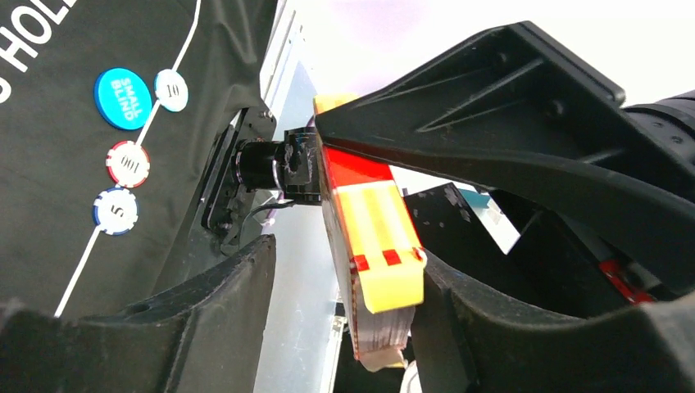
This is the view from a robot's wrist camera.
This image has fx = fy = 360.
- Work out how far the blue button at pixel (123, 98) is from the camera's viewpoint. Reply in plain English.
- The z-distance from the camera to the blue button at pixel (123, 98) is 12 in.
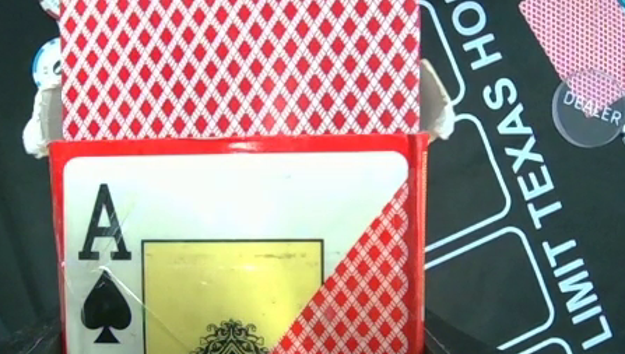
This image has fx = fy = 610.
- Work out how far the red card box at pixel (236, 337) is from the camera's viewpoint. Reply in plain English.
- The z-distance from the camera to the red card box at pixel (236, 337) is 4 in.
